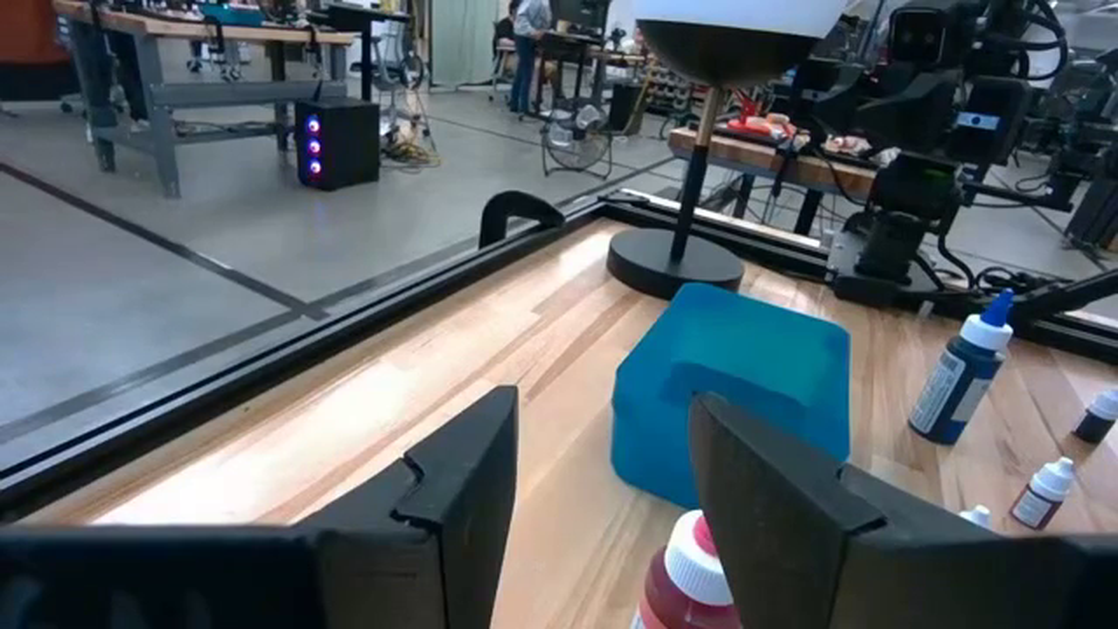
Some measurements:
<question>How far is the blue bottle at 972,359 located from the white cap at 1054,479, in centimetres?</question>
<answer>around 8.6 centimetres</answer>
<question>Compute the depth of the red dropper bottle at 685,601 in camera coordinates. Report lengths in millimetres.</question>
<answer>around 177 millimetres</answer>
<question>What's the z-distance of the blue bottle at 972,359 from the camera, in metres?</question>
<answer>around 0.387 metres</answer>
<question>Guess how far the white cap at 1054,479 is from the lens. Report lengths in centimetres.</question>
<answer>around 33.8 centimetres</answer>
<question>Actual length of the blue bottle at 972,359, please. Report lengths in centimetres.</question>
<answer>around 11.9 centimetres</answer>
